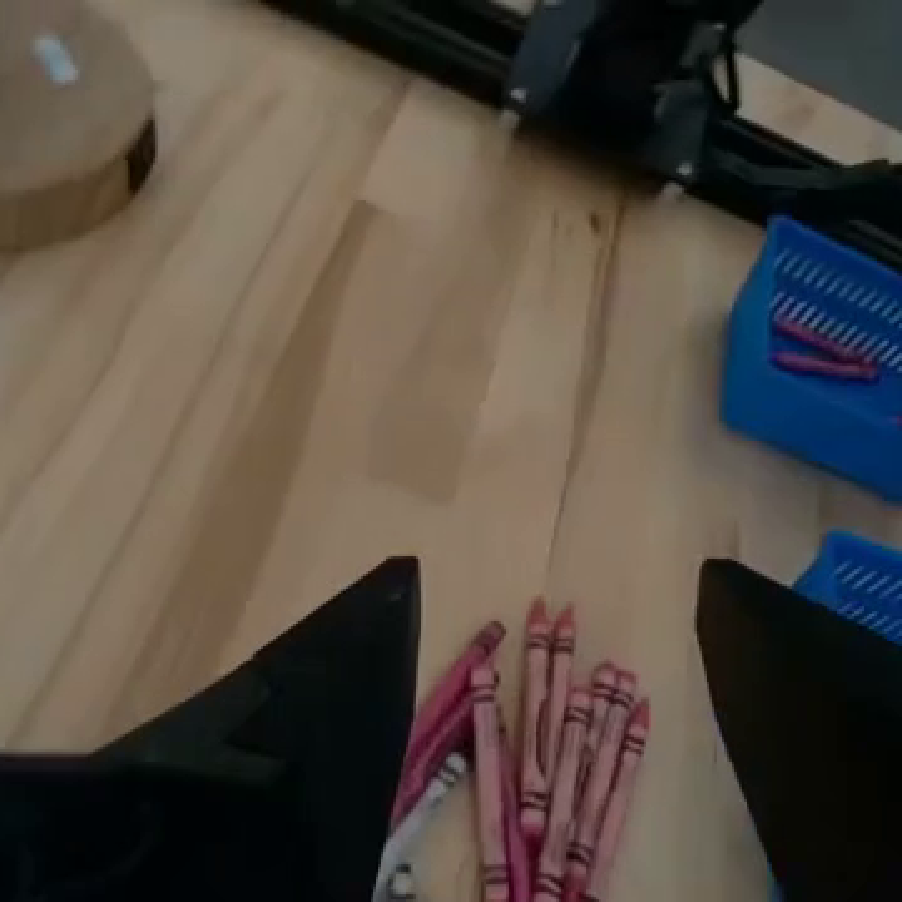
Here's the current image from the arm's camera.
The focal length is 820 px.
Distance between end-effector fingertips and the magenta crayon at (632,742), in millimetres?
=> 233
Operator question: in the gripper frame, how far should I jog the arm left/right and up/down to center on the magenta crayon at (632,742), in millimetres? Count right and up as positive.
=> (45, -159)
